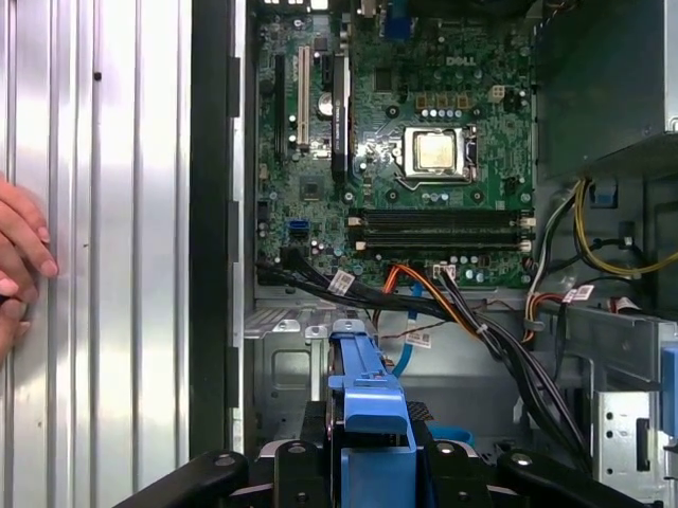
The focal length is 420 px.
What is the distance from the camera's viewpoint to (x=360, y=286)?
0.303 metres

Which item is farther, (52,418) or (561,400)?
(52,418)

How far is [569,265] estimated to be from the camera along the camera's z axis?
380mm

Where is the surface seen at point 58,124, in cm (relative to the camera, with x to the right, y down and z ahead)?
(-26.4, -12.9, 39.4)

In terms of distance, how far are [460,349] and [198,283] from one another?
10.47 inches

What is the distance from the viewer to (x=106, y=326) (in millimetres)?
390

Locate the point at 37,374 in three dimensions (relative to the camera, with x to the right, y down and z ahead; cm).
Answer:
(-28.1, 10.7, 38.9)

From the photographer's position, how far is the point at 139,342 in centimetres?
39.0

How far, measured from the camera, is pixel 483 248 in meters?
0.369

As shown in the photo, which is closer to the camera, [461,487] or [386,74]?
[461,487]

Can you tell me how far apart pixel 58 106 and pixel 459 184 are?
382 mm

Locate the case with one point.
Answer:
(244,255)

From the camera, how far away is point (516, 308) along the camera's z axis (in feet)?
1.240

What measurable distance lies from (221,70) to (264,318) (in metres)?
0.165

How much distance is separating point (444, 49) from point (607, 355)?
0.285 m

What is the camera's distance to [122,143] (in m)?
0.395

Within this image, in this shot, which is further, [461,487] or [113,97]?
[113,97]

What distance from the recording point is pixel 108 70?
396 millimetres
